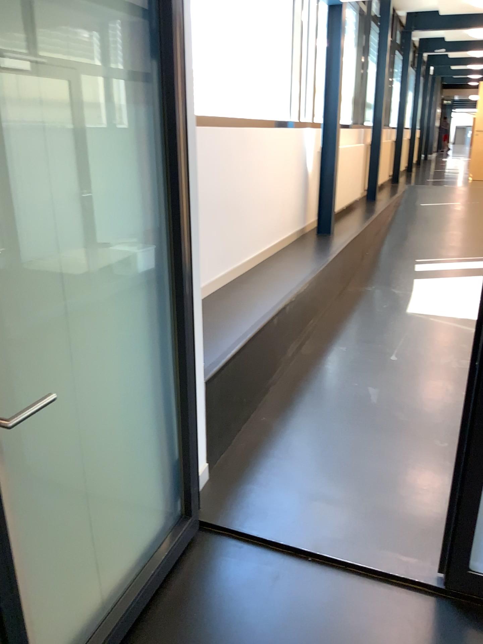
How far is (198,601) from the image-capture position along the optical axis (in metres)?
1.87

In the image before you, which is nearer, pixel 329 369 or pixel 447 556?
pixel 447 556

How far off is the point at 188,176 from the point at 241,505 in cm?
138

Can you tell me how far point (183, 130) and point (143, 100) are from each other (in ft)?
0.56

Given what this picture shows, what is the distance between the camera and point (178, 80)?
1.66m

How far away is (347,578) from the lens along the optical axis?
196 centimetres

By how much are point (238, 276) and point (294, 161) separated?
5.12 ft

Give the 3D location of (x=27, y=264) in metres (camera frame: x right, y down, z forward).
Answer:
(-0.51, -0.12, 1.27)

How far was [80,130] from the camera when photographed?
1.40 metres

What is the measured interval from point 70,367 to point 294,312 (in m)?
2.51

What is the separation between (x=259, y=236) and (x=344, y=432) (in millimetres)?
2093

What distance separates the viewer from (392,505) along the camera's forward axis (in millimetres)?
2281

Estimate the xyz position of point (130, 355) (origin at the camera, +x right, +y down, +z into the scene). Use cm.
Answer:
(-36, 13, 176)

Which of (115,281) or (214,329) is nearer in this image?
(115,281)

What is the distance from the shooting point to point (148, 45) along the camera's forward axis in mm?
1590

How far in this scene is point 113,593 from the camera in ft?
5.90

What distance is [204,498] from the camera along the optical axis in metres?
2.32

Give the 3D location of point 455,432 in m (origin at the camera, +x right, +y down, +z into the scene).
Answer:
(1.13, 0.62, 2.83)

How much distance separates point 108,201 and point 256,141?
2.85 m

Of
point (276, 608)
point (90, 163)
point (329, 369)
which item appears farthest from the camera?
point (329, 369)

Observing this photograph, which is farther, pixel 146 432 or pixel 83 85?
pixel 146 432

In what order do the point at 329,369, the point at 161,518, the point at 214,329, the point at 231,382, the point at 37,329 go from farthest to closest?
the point at 329,369
the point at 214,329
the point at 231,382
the point at 161,518
the point at 37,329

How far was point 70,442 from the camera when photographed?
1518 mm
